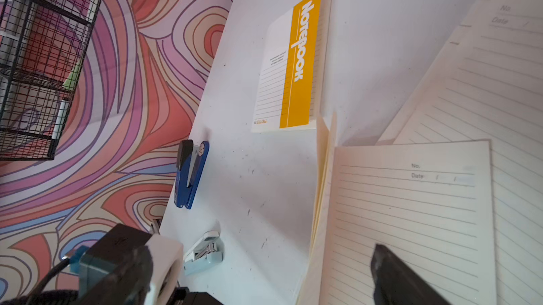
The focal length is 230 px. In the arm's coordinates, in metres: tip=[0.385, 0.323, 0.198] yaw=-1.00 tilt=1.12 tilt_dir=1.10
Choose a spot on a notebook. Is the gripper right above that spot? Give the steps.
Notebook: at (290, 83)
Spot straight below the gripper: (404, 249)
Offset right in the picture ≈ -0.111 m
Offset up in the picture ≈ 0.219 m
Picture right, in the arm's axes = (cos(yaw), sin(yaw)) = (cos(-1.00), sin(-1.00)) = (0.540, -0.841)
Picture up, in the arm's axes = (-sin(yaw), cos(yaw)) = (0.841, 0.540)
Move = offset right · picture right + offset up · picture up = -0.111 · (0.540, -0.841) + 0.219 · (0.841, 0.540) = (0.124, 0.212) m
New position = tip + move = (0.385, 0.323) + (0.124, 0.212) = (0.509, 0.535) m
Length of the move = √(0.124² + 0.212²) = 0.246 m
Lined up (within 0.02 m)? 0.246 ≥ 0.02, so no
